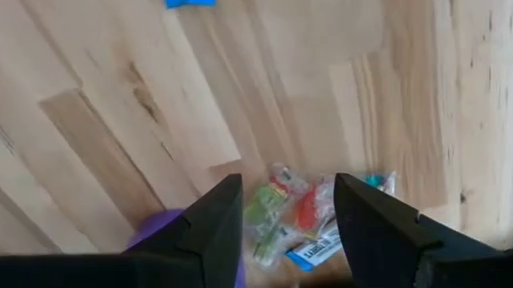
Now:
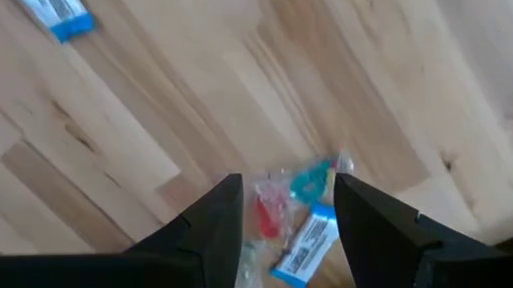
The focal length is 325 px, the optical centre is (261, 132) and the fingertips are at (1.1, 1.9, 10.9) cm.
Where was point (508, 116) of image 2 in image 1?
out of view
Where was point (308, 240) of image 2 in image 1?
[334, 235]
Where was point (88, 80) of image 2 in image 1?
[179, 52]
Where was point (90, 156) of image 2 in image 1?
[150, 124]
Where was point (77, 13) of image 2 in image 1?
out of view
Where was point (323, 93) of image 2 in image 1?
[398, 122]
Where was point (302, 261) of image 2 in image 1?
[320, 250]
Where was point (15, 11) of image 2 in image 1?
out of view
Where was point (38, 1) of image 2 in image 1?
out of view
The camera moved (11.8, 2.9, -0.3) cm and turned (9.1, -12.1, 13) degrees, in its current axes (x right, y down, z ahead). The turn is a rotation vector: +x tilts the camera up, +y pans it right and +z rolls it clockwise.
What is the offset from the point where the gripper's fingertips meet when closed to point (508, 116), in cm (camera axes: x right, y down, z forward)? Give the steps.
In image 1: out of view, so can't triangulate
Depth ≈ 23.0 cm
Right of the camera ≈ 17.7 cm
Down from the camera ≈ -1.2 cm
Offset = (right, down, depth) - fingertips = (17.7, -1.2, 23.0) - (1.1, 1.9, 10.9) = (16.6, -3.1, 12.1) cm
Between the fingers? no
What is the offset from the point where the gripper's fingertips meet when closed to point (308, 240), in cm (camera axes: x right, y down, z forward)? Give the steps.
In image 1: (334, 235)
Lens distortion: small
Without the rotation = (334, 235) rotated by (-9.1, 12.1, -13) degrees = (450, 276)
Shift in x = 450 - 308 = 142 px
Pixels from centre = 450 - 261 = 189 px
Depth = (focal length · move right - pixels from centre · move ahead) / shift = (325 · 11.8 - 189 · (-0.3)) / 142 = (3835 - (-56.7)) / 142 = 3891.7 / 142 = 27.4 cm
Right of the camera = (x - centre x) · depth / focal length = (308 - 261) · 27.4 / 325 = 4.0 cm
Down from the camera = (y - centre y) · depth / focal length = (240 - 132) · 27.4 / 325 = 9.1 cm
Offset = (right, down, depth) - fingertips = (4.0, 9.1, 27.4) - (1.1, 1.9, 10.9) = (2.9, 7.2, 16.5) cm
Between the fingers? no
